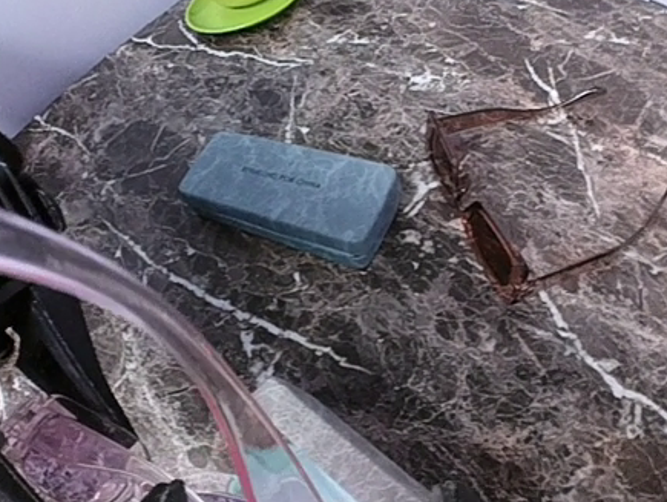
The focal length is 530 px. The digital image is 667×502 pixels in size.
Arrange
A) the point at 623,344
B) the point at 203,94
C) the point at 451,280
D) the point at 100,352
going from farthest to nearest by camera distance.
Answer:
the point at 203,94 → the point at 100,352 → the point at 451,280 → the point at 623,344

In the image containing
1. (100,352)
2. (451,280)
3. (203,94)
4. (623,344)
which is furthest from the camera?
(203,94)

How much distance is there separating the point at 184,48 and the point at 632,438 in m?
0.57

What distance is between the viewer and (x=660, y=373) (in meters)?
0.27

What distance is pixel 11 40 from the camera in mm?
545

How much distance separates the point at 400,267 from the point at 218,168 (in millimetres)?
156

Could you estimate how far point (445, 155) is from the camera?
0.37m

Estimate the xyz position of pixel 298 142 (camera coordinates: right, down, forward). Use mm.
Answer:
(-29, -91, 432)

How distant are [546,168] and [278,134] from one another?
22.2 cm

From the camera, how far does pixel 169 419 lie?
0.33 metres

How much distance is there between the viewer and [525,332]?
0.30 m

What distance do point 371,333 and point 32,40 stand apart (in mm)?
576

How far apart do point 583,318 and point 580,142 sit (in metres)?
0.14

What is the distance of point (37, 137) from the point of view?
0.55 m

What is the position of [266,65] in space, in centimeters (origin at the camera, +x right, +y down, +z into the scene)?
(-6.6, -18.6, 50.2)

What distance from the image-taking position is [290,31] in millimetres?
525

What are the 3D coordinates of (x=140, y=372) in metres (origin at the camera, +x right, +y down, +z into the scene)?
(-0.137, 0.087, 0.351)

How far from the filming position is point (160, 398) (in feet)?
1.10

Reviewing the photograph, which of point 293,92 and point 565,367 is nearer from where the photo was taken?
point 565,367

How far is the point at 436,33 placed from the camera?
46.7cm

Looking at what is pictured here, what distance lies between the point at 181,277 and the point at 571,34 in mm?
404

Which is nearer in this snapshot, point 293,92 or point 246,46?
point 293,92

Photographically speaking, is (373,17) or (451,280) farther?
(373,17)
